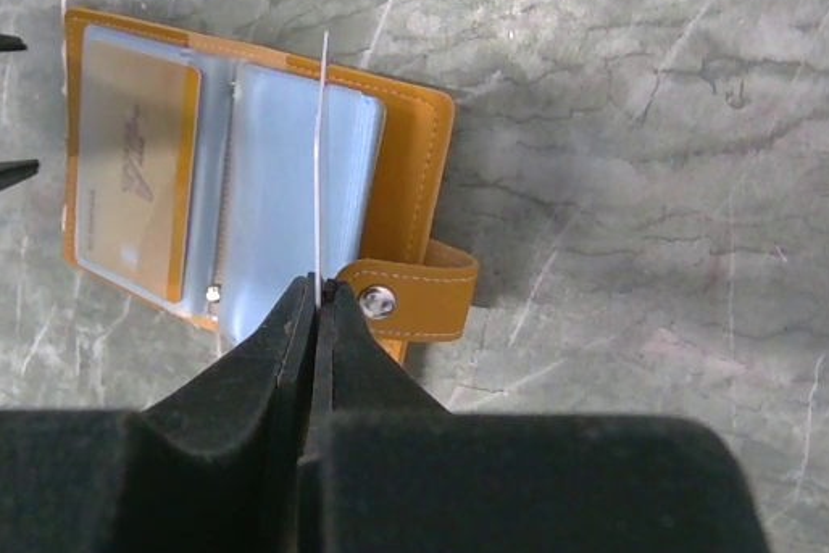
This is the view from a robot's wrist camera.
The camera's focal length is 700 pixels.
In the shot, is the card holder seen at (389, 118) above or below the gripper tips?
above
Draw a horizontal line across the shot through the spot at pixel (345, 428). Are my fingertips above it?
yes
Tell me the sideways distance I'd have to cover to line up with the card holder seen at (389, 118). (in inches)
right: 0.7in
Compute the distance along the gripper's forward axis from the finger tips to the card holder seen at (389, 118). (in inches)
roughly 2.3in
